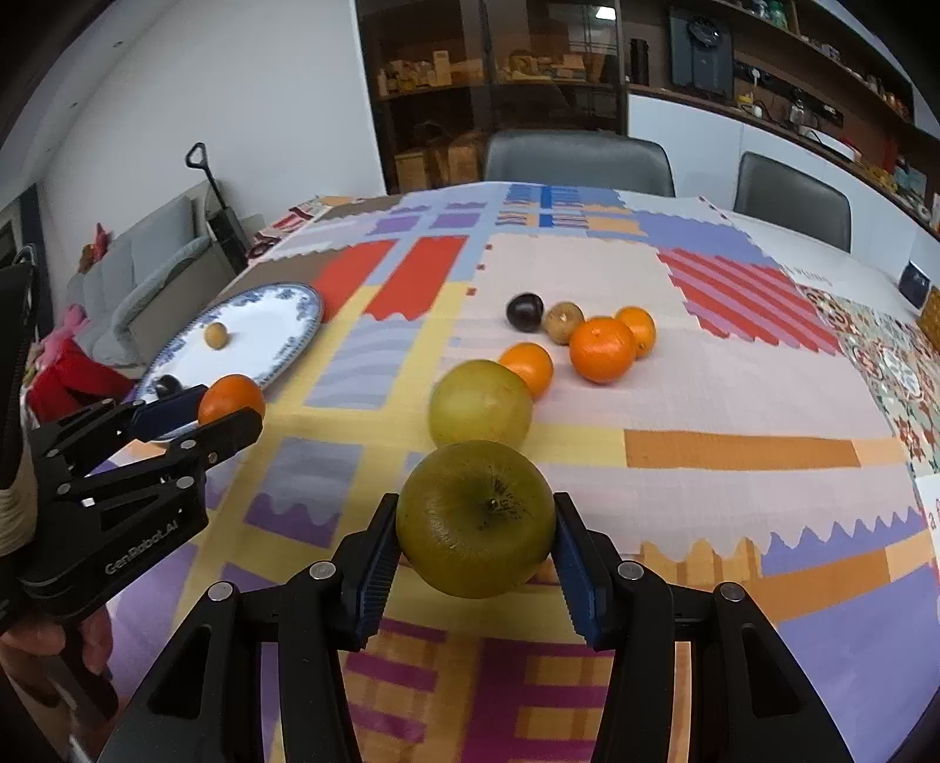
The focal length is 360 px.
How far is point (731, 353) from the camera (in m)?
0.219
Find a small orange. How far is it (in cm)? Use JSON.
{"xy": [602, 348], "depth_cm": 18.9}
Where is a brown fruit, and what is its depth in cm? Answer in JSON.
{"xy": [566, 316], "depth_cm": 22.3}
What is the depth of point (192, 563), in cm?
14.4
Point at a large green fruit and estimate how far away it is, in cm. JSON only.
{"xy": [474, 517], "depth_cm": 9.0}
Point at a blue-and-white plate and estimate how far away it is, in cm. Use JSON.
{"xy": [272, 321], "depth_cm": 29.5}
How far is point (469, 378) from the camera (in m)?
0.158
